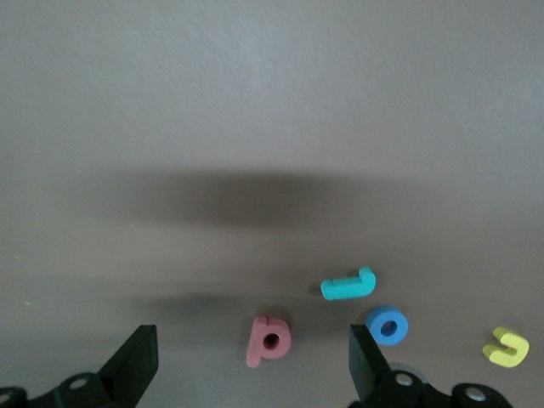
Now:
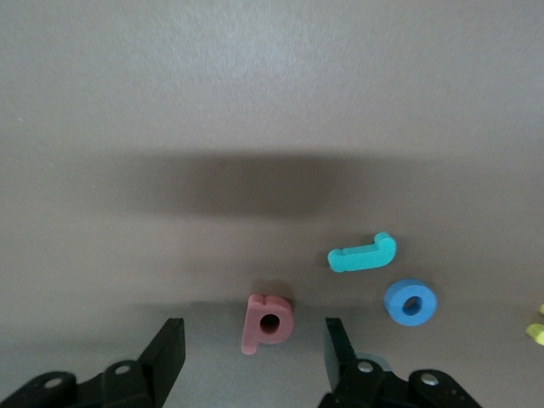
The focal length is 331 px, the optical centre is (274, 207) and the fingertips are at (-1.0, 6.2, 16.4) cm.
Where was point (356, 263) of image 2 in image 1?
[343, 292]
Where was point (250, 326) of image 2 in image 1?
[254, 343]
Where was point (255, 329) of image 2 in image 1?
[259, 346]
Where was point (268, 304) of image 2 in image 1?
[270, 325]
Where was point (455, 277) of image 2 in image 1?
[423, 305]
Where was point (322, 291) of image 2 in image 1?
[314, 314]
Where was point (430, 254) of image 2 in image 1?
[403, 286]
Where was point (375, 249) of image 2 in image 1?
[359, 281]
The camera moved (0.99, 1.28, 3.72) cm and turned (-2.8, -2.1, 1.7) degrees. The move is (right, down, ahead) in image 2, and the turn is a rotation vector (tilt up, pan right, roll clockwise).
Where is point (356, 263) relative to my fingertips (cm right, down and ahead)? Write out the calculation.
In image 1: (343, 292)
Lens distortion: small, but the parallax is too slight for a reliable depth
Estimated depth ≈ 16.1 cm
Right of the camera = (x − centre x) × depth / focal length = (356 − 274) × 16.1 / 331 = 4.0 cm
Down from the camera = (y − centre y) × depth / focal length = (263 − 207) × 16.1 / 331 = 2.7 cm
From the fingertips = (right, down, depth) − fingertips = (4.0, 2.7, 16.1) − (-1.0, 6.2, 16.4) = (5.0, -3.5, -0.3) cm
Between the fingers? no
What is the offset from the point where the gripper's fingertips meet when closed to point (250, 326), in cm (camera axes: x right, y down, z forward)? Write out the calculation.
In image 1: (254, 343)
Lens distortion: small
Without the rotation = (254, 343) rotated by (2.8, 2.1, -1.7) degrees = (270, 325)
Shift in x = 270 − 250 = 20 px
Pixels from centre = 270 − 274 = -4 px
Depth = (focal length × move right − pixels from centre × move ahead) / shift = (331 × 0.99 − (-4) × 3.72) / 20 = (327.69 − (-14.88)) / 20 = 342.57 / 20 = 17.1 cm
Right of the camera = (x − centre x) × depth / focal length = (250 − 274) × 17.1 / 331 = -1.2 cm
Down from the camera = (y − centre y) × depth / focal length = (326 − 207) × 17.1 / 331 = 6.1 cm
From the fingertips = (right, down, depth) − fingertips = (-1.2, 6.1, 17.1) − (-1.0, 6.2, 16.4) = (-0.2, -0.1, 0.7) cm
Between the fingers? maybe
